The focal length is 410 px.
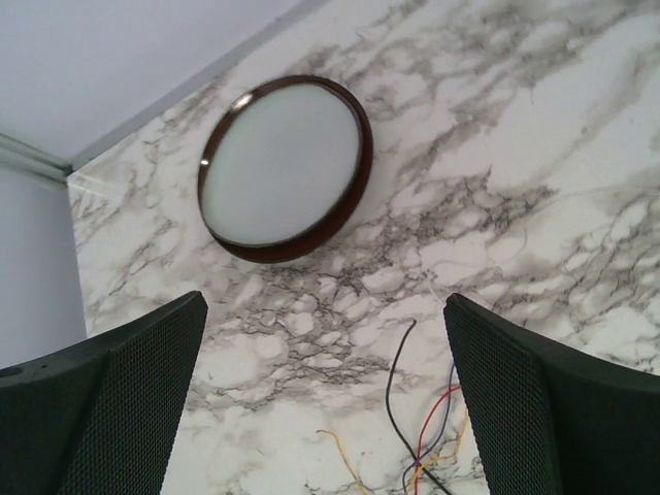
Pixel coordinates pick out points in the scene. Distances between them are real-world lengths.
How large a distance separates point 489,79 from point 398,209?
0.486 ft

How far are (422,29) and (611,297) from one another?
0.31 meters

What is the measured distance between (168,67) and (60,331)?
375 mm

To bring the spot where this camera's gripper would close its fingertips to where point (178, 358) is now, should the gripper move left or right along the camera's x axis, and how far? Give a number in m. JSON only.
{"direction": "left", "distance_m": 0.040}

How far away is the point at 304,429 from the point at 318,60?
0.39m

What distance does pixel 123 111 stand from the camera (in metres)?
0.57

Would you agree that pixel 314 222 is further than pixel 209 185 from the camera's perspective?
No

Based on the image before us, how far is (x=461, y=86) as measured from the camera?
385mm

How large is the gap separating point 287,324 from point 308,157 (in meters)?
0.17

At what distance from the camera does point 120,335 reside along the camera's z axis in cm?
9.9

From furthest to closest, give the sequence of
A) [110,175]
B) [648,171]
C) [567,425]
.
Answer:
1. [110,175]
2. [648,171]
3. [567,425]

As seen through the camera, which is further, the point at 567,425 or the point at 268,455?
the point at 268,455

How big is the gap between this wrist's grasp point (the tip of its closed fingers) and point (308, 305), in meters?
0.25

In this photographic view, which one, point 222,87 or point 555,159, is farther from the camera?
point 222,87

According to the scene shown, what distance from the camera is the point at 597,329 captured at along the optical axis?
0.996ft

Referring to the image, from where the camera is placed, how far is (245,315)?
424 mm

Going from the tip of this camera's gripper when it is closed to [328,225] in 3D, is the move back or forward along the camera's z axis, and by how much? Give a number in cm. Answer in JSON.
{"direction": "forward", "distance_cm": 23.0}

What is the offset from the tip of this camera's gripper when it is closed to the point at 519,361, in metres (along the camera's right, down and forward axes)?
(0.049, 0.008, -0.059)

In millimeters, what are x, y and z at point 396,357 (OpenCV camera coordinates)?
(59, 96, 356)

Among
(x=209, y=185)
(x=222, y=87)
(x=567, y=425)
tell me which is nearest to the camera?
(x=567, y=425)

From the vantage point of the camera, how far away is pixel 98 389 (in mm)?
81

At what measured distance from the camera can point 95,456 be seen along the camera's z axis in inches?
3.15

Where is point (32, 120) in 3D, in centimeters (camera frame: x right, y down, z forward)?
(-39.9, -17.3, 53.7)

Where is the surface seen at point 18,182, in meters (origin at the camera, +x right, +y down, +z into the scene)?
(-0.433, -0.093, 0.555)

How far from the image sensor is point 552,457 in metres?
0.08

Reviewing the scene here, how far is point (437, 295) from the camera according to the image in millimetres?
354

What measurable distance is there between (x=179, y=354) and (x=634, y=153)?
365 millimetres
